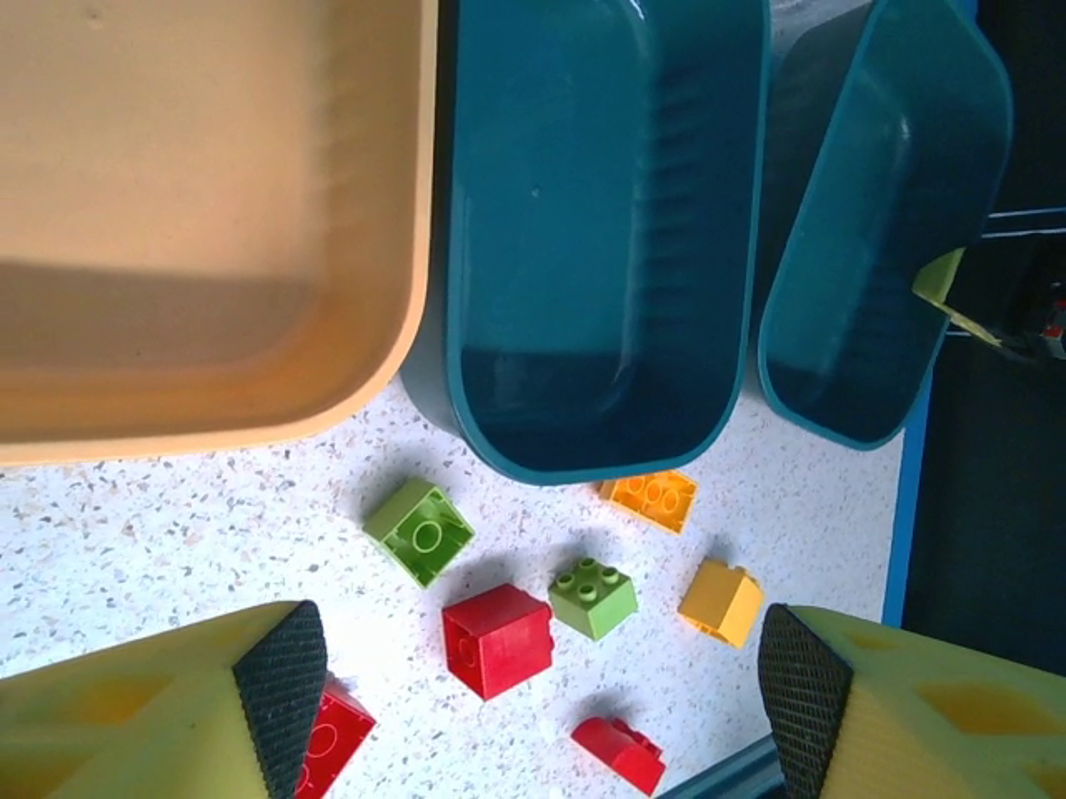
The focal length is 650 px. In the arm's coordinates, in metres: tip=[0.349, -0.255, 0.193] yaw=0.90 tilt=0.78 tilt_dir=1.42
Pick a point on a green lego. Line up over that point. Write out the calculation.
Green lego: pixel (420, 528)
Where the gripper would land: (217, 450)
Offset right in the picture: about 0.073 m
Offset up in the picture: about -0.040 m
Picture right, in the arm's axes = (cos(yaw), sin(yaw)) = (cos(0.90), sin(0.90)) = (0.622, 0.783)
Picture up, in the arm's axes = (-sin(yaw), cos(yaw)) = (-0.783, 0.622)
Move = offset right * picture right + offset up * picture up = 0.073 * (0.622, 0.783) + (-0.040) * (-0.783, 0.622) = (0.077, 0.032) m
New position = tip + move = (0.349, -0.255) + (0.077, 0.032) = (0.426, -0.223) m
Length of the move = sqrt(0.077^2 + 0.032^2) = 0.083 m
Already lined up (within 0.02 m)? 0.083 >= 0.02, so no
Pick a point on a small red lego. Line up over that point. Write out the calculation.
Small red lego: pixel (497, 640)
Where the gripper would land: (217, 450)
Offset right in the picture: about 0.100 m
Offset up in the picture: about -0.092 m
Picture right, in the arm's axes = (cos(yaw), sin(yaw)) = (cos(0.90), sin(0.90)) = (0.622, 0.783)
Picture up, in the arm's axes = (-sin(yaw), cos(yaw)) = (-0.783, 0.622)
Move = offset right * picture right + offset up * picture up = 0.100 * (0.622, 0.783) + (-0.092) * (-0.783, 0.622) = (0.134, 0.021) m
New position = tip + move = (0.349, -0.255) + (0.134, 0.021) = (0.483, -0.234) m
Length of the move = sqrt(0.134^2 + 0.021^2) = 0.136 m
Already lined up (within 0.02 m)? 0.136 >= 0.02, so no
